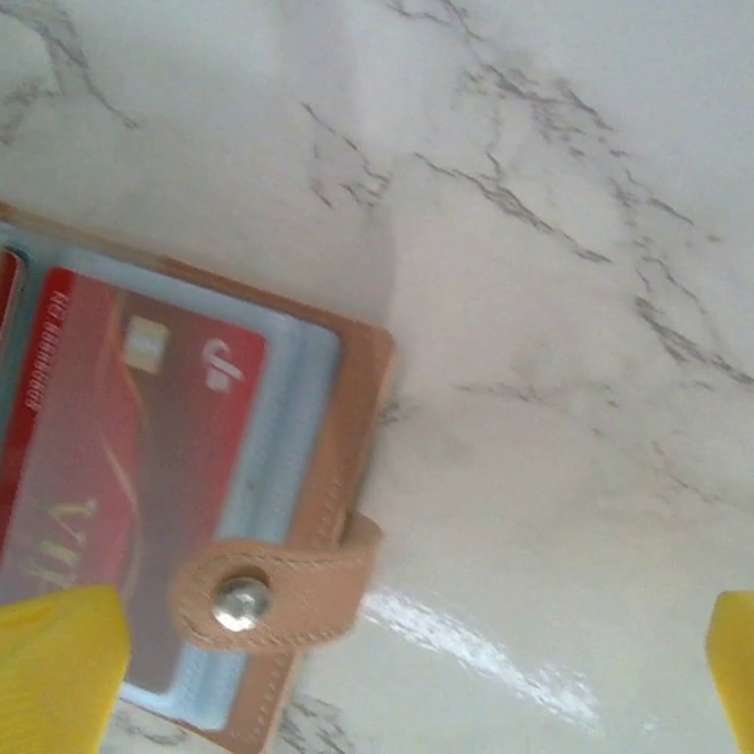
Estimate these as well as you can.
Input: Are my fingertips within 100 mm of the holder at 313,472? Return a boolean.
Output: True
